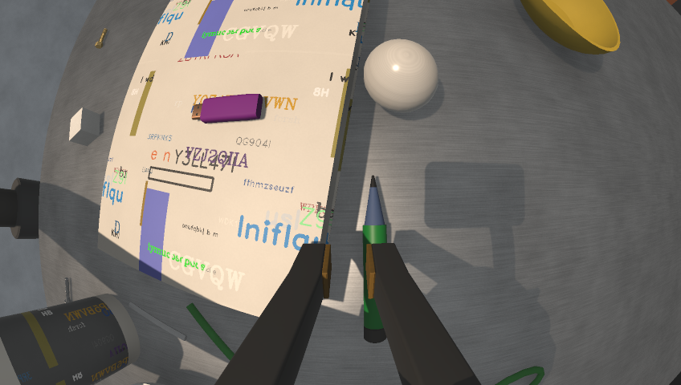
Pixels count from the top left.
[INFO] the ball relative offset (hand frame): 2.3 cm right, 7.1 cm up, 3.4 cm forward
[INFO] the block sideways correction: 23.0 cm left
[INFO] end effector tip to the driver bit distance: 15.6 cm
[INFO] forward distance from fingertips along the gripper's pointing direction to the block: 6.5 cm
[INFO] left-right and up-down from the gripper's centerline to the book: 5.3 cm left, 2.7 cm up
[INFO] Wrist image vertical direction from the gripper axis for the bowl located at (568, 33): up
